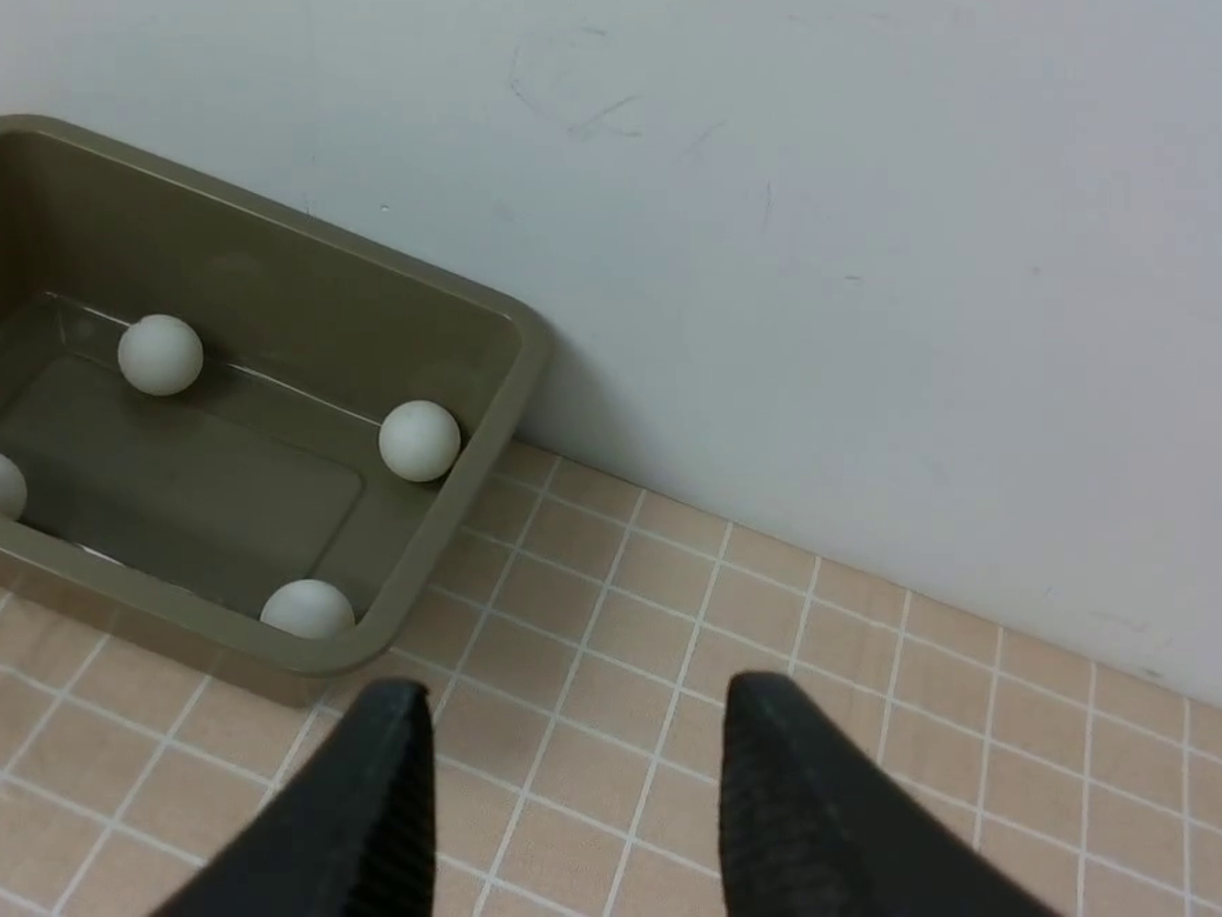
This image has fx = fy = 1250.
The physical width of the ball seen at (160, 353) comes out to 4 cm.
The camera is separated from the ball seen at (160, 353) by 61 cm.
